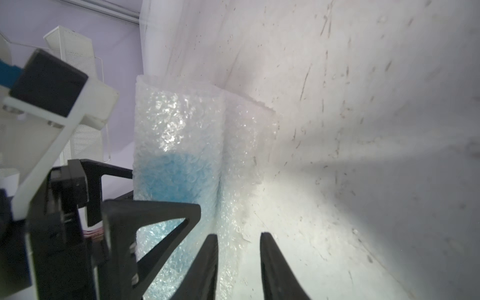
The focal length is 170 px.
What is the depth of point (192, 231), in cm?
16.4
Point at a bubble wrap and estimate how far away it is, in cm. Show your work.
Location: (202, 152)
Opposite edges: (133, 187), (251, 190)
Size in the image = sqrt((251 - 133)**2 + (190 - 187)**2) = 118 px
Physical size ~ 10.8 cm
Distance from the camera = focal length * physical size / size in the image = 170 * 10.8 / 118 = 15.6 cm
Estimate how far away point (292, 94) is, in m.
0.123
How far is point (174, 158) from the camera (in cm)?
13.9
